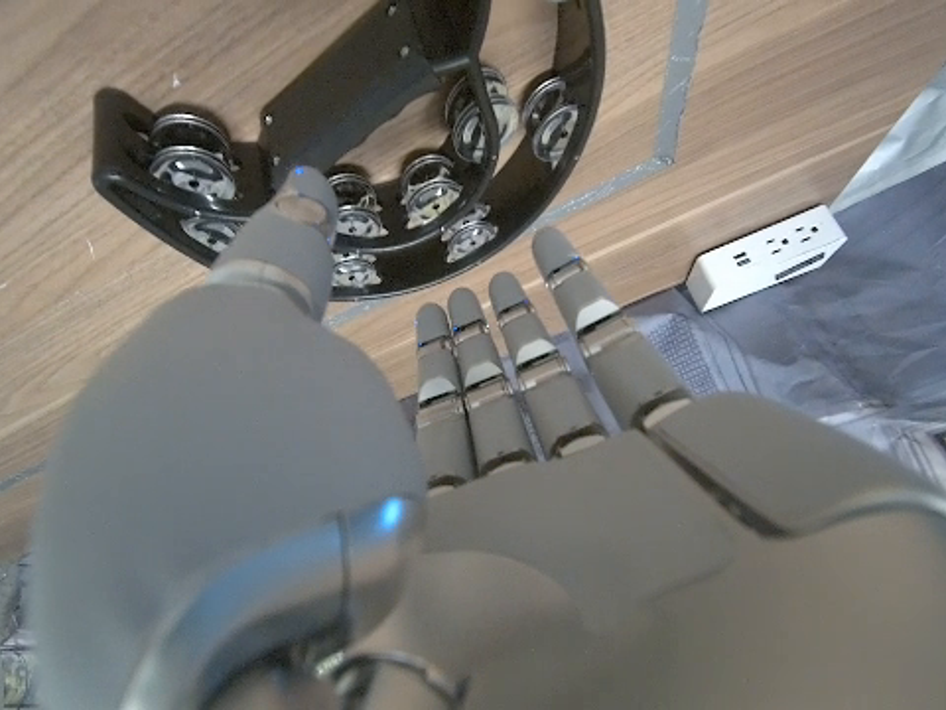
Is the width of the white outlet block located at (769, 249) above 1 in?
yes
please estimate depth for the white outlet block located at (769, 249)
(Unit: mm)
It's about 494 mm away.
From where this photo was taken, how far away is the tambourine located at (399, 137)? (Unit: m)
Estimated at 0.255 m.
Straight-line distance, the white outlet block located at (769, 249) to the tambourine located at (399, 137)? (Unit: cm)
45.9 cm
